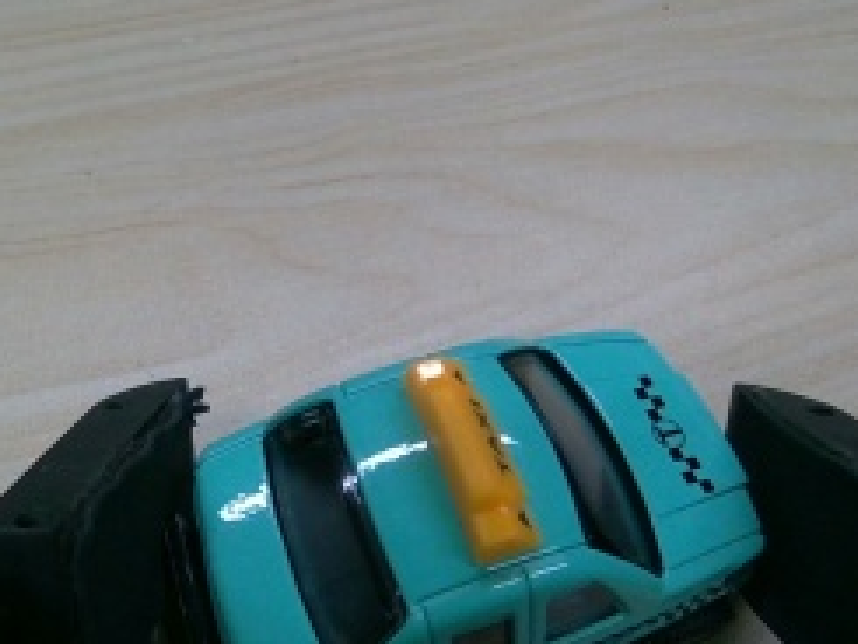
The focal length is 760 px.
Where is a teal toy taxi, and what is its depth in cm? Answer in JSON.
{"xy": [474, 540], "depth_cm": 6.2}
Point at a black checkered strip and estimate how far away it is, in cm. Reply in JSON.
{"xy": [670, 435], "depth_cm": 7.9}
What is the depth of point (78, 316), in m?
0.123
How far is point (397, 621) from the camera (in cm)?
6.3
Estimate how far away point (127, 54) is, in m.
0.156
